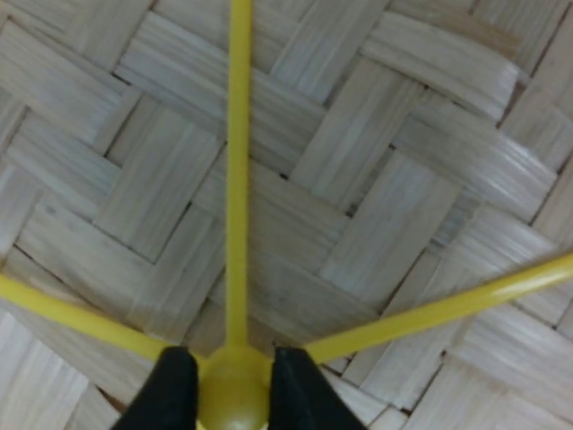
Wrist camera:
> Pixel [488, 346] is how far from the camera? Tell me briefly.
Roughly 5.8 inches.
> Would pixel [277, 48] be more than 3 inches from the camera in this shot?
Yes
> Where along the depth axis is pixel [155, 276], counting from the camera? Tell me briefly.
Around 5.7 inches.
> What distance is pixel [31, 387] from the camera at? Tell me briefly.
Its depth is about 5.8 inches.
> From this vantage point, how far off is pixel [117, 257]? Tell me briefly.
The depth is 5.7 inches.
